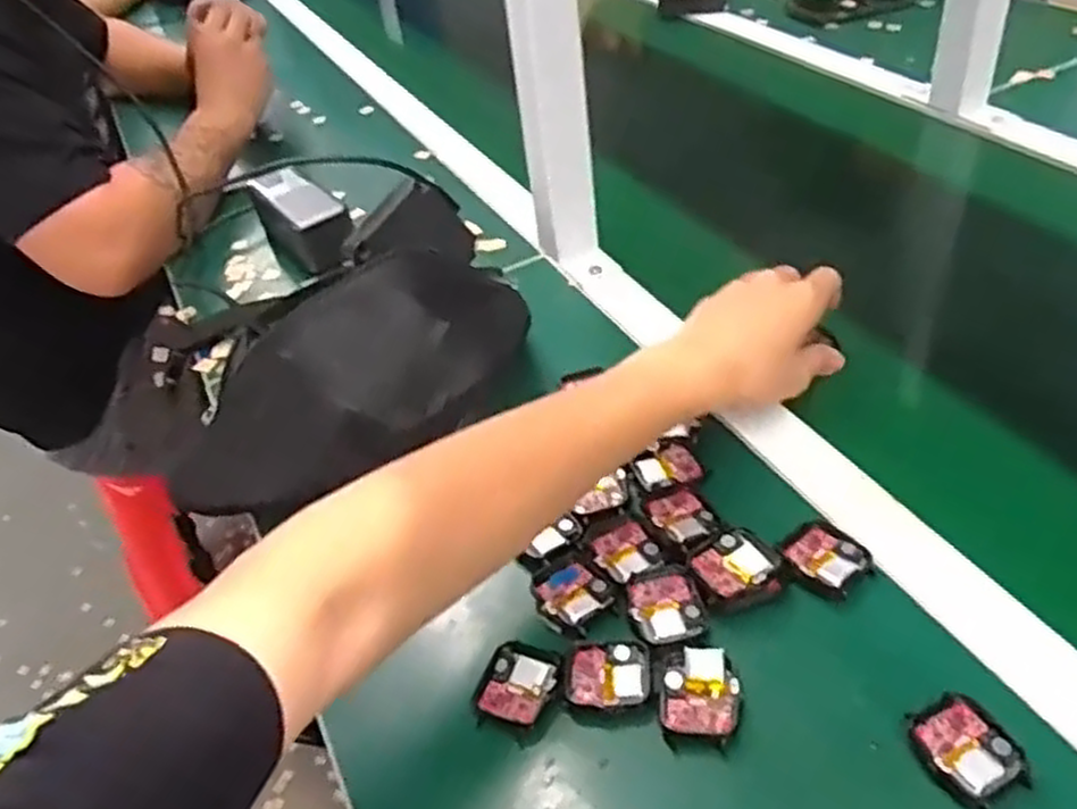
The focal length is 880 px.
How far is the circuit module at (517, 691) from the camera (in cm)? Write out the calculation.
Edges: (554, 653), (519, 741)
Physical size ≈ 4.8 cm
Size in pixels = sqrt((554 - 519)^2 + (741 - 653)^2) = 95 px
Depth = focal length * physical size / size in pixels = 880 * 4.8 / 95 = 44.5 cm
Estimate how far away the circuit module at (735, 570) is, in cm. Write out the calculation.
Edges: (699, 592), (778, 555)
Physical size ≈ 4.7 cm
Size in pixels = sqrt((778 - 699)^2 + (592 - 555)^2) = 87 px
Depth = focal length * physical size / size in pixels = 880 * 4.7 / 87 = 47.5 cm
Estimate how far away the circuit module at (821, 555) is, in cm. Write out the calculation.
Edges: (790, 534), (845, 598)
Physical size ≈ 4.6 cm
Size in pixels = sqrt((845 - 790)^2 + (598 - 534)^2) = 84 px
Depth = focal length * physical size / size in pixels = 880 * 4.6 / 84 = 48.2 cm
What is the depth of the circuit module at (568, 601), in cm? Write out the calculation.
Edges: (542, 569), (596, 619)
Physical size ≈ 4.1 cm
Size in pixels = sqrt((596 - 542)^2 + (619 - 569)^2) = 74 px
Depth = focal length * physical size / size in pixels = 880 * 4.1 / 74 = 48.8 cm
